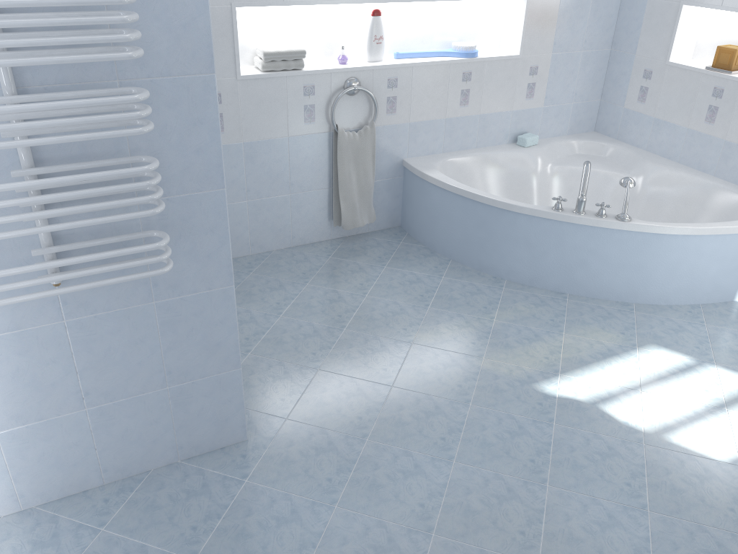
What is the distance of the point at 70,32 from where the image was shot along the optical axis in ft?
4.92

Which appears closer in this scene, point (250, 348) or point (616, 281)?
point (250, 348)

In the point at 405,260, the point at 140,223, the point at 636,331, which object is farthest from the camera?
the point at 405,260

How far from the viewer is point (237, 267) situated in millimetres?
3548

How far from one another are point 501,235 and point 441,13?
55.1 inches

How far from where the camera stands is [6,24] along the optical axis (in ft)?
4.46

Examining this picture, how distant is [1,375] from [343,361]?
1.37 metres

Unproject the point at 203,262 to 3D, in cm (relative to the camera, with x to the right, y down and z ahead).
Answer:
(-51, -5, 198)

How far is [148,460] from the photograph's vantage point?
222cm

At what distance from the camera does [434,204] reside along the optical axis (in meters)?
3.68

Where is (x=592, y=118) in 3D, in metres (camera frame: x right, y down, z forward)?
(1.55, -1.10, 4.43)

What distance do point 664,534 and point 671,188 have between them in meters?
2.37

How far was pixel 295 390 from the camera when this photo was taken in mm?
2647

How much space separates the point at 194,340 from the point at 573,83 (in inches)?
127

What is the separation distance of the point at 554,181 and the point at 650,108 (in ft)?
2.44

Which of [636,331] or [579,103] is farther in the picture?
[579,103]

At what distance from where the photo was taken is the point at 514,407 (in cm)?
259

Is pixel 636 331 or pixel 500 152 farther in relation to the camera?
pixel 500 152

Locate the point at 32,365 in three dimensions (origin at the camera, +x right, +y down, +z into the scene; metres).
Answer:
(-0.99, 0.26, 1.87)

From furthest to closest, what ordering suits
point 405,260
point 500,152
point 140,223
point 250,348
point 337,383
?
point 500,152 → point 405,260 → point 250,348 → point 337,383 → point 140,223

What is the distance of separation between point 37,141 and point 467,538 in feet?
5.49

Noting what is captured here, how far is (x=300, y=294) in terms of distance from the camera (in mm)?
3318

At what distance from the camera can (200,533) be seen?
203 centimetres
